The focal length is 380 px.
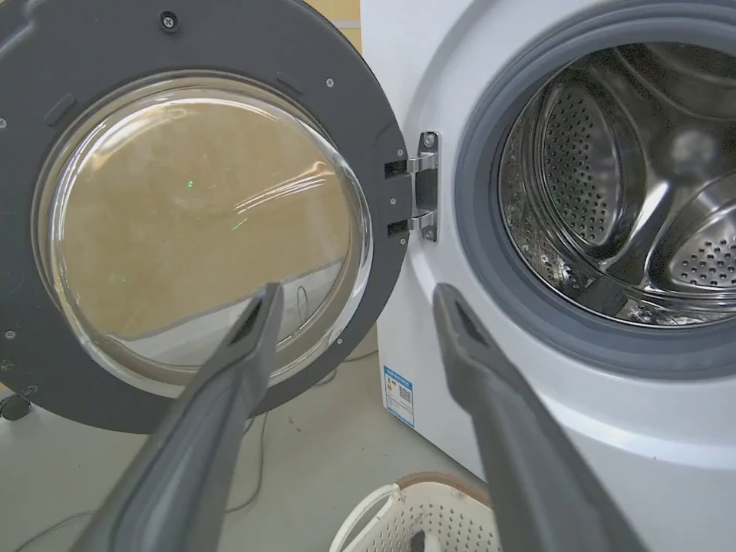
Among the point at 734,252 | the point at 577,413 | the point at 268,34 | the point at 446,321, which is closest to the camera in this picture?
the point at 446,321

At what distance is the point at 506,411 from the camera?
0.238ft

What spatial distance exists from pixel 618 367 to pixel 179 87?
1.607ft

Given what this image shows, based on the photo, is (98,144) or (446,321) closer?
(446,321)

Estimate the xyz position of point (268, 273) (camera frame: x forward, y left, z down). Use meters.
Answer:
(0.376, 0.100, -0.002)

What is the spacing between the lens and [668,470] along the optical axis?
0.373m

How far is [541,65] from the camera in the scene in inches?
13.54

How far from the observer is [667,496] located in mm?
381

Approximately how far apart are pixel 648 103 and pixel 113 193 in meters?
0.730

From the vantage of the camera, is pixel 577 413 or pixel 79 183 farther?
pixel 577 413

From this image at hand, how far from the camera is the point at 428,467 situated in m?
0.654

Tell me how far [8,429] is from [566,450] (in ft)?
3.611

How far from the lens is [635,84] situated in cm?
58.5

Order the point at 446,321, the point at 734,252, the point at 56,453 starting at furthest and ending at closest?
the point at 56,453 > the point at 734,252 > the point at 446,321

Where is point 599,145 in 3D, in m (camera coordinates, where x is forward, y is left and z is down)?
(0.660, -0.400, -0.226)

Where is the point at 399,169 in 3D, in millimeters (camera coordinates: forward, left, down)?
(446, -37, -125)

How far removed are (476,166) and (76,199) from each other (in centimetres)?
38.8

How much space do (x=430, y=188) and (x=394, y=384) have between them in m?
0.373

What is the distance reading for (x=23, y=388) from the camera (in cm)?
31.7

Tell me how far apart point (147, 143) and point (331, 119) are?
17.0 centimetres

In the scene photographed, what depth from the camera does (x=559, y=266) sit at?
71.3 centimetres

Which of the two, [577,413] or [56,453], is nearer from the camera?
[577,413]

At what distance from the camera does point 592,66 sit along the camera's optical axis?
62.0 cm
